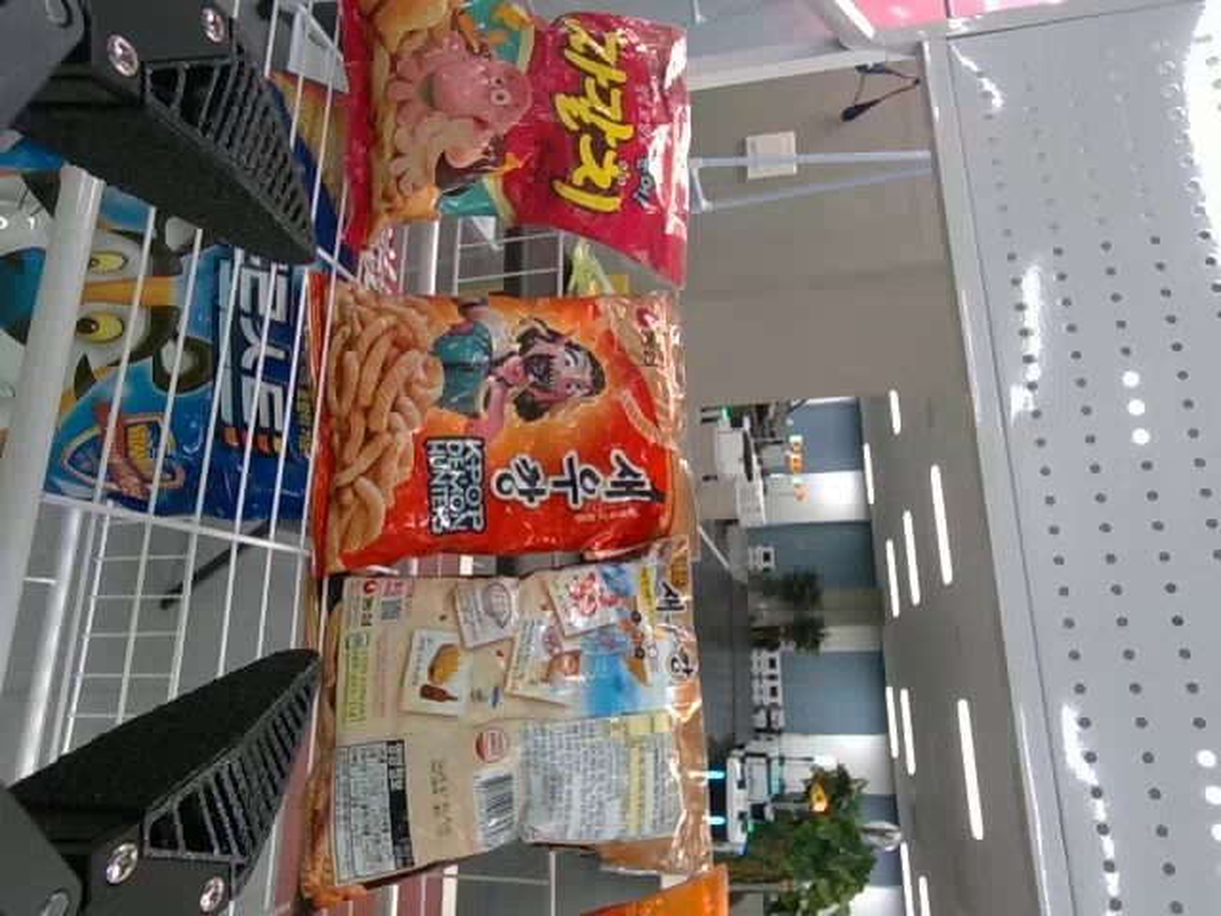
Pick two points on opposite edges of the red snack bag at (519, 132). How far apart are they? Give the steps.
True size ≈ 20.3 cm
Endpoints: (355, 113), (685, 153)
Size in the image = √((685 - 355)² + (153 - 113)²) = 332 px
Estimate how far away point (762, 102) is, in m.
1.872
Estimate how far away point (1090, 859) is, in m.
0.351
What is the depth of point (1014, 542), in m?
0.396
